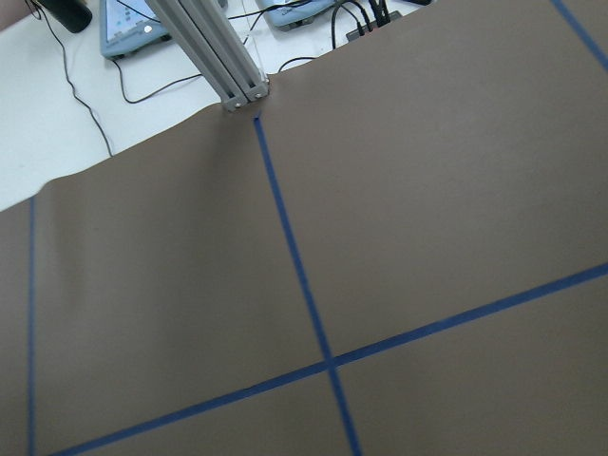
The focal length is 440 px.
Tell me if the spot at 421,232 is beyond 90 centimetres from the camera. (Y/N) N
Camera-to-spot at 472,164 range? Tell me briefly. 48.4 centimetres or so.
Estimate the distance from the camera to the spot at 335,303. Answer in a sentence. Its depth is about 47.9 centimetres.
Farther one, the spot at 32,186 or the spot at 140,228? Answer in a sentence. The spot at 32,186 is farther.
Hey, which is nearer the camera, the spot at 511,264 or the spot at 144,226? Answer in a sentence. It looks like the spot at 511,264 is nearer.
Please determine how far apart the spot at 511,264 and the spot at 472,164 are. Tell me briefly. About 11.9 centimetres apart.
